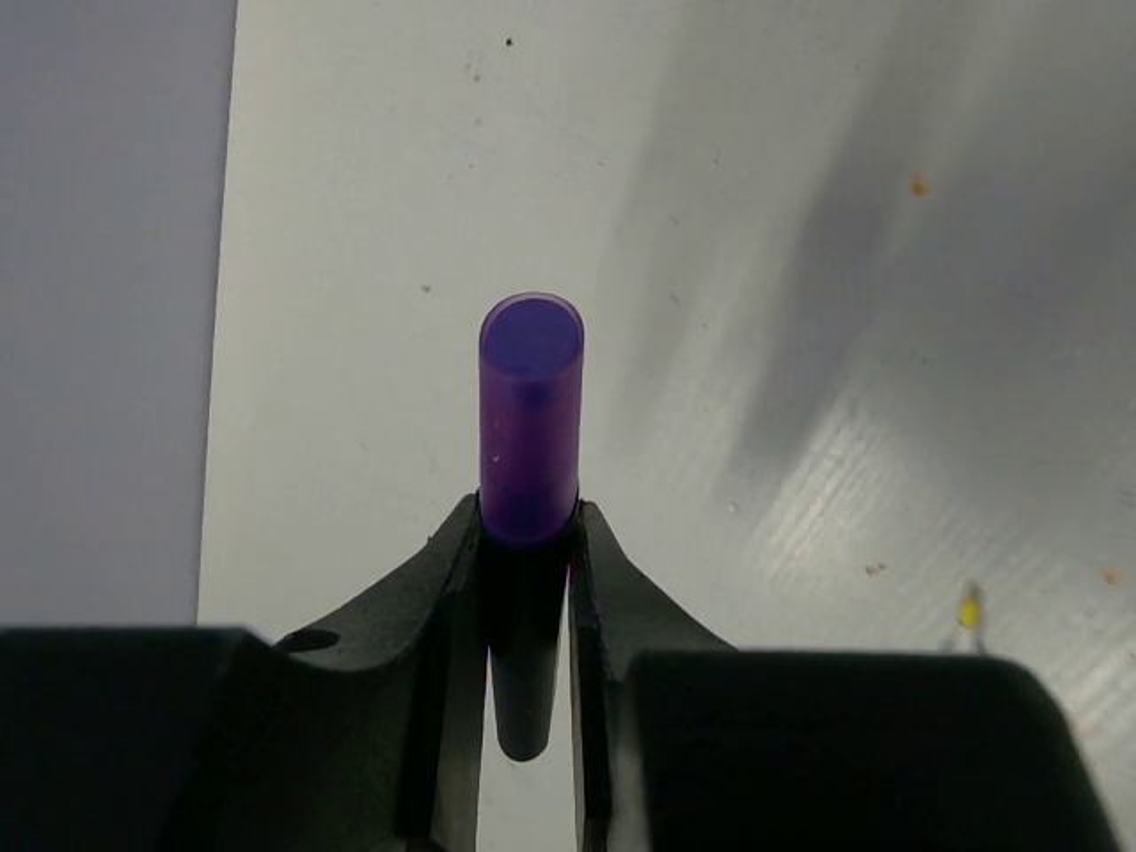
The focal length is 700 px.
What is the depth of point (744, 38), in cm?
18.9
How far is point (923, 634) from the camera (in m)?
0.202
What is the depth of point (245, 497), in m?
0.416
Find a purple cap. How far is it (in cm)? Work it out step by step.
Position in the image: (535, 332)
Opposite edges: (481, 418), (579, 418)
Size in the image = 579 - 481 = 98 px
Physical size ≈ 1.5 cm
Distance = focal length * physical size / size in the image = 700 * 1.5 / 98 = 10.7 cm
